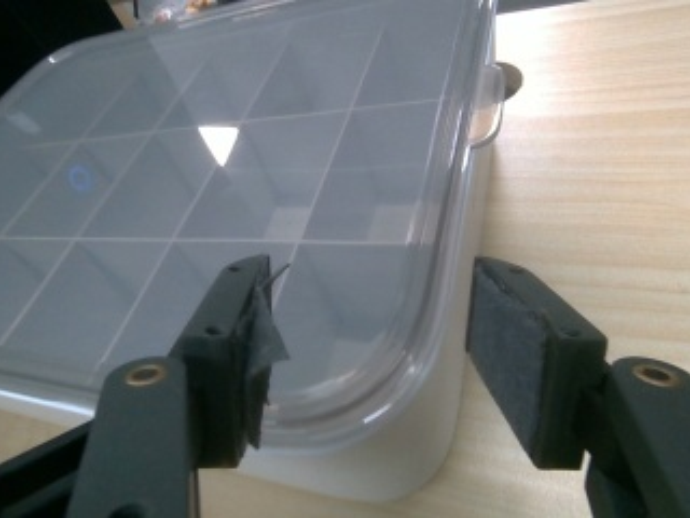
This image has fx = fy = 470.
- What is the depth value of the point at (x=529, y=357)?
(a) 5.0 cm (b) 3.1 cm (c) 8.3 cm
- (c) 8.3 cm
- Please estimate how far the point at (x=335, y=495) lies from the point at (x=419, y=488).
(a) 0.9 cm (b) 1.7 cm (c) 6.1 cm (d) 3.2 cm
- (d) 3.2 cm
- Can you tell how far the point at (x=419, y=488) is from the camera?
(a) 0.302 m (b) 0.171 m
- (b) 0.171 m
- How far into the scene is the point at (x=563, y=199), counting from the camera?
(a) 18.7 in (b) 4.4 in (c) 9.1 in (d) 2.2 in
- (c) 9.1 in
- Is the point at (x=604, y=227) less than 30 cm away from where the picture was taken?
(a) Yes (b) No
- (a) Yes
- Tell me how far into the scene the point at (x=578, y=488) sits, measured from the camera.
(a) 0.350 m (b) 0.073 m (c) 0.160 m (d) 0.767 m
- (c) 0.160 m
